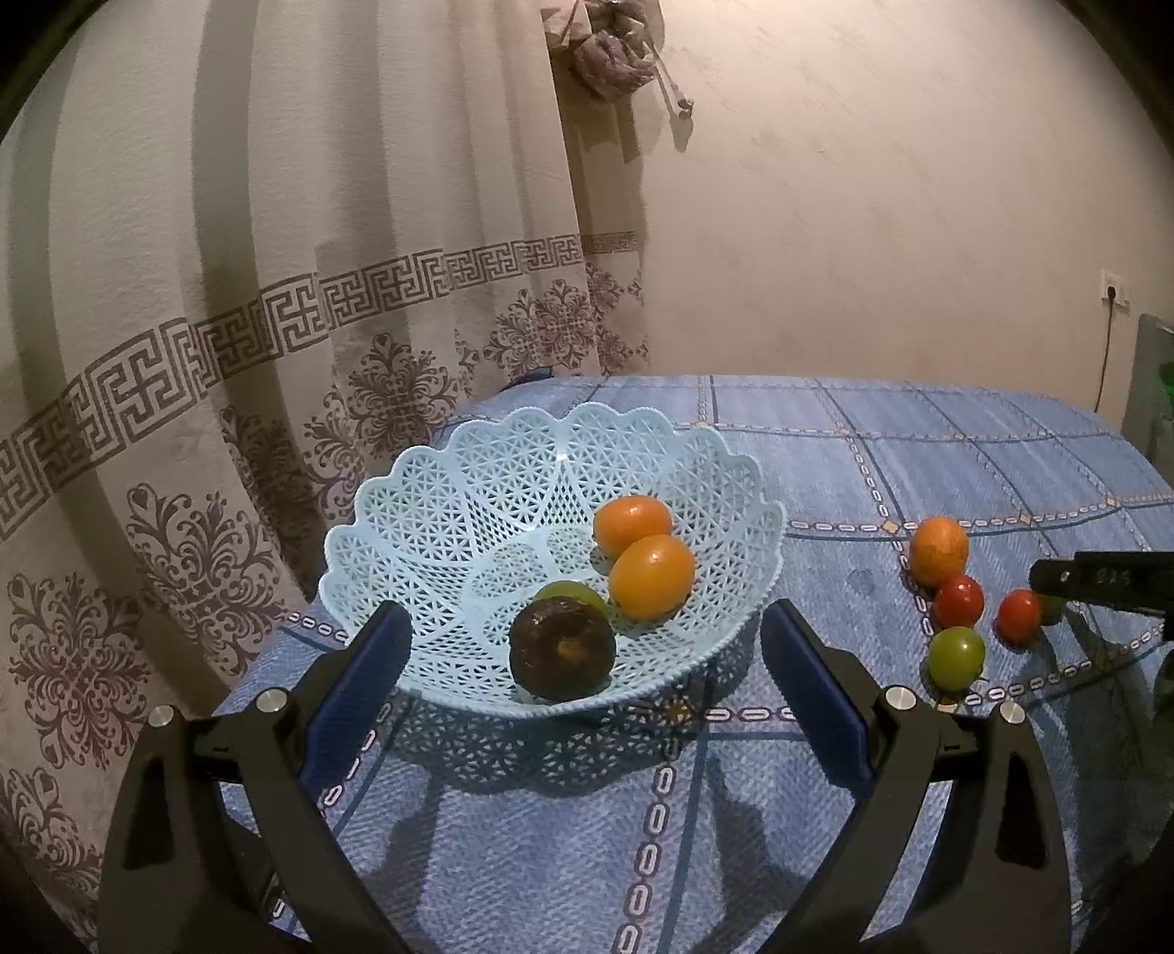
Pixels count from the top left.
Edge to edge, how wide is the small orange at (650, 581)? Tell me briefly.
Answer: Best guess: 4.2 cm.
What depth does the camera see the red tomato at (960, 601) at? Tell me briefly.
Answer: About 15.5 cm.
Range to the green tomato at (947, 657)? Tell me briefly.
Answer: Estimated at 13.4 cm.
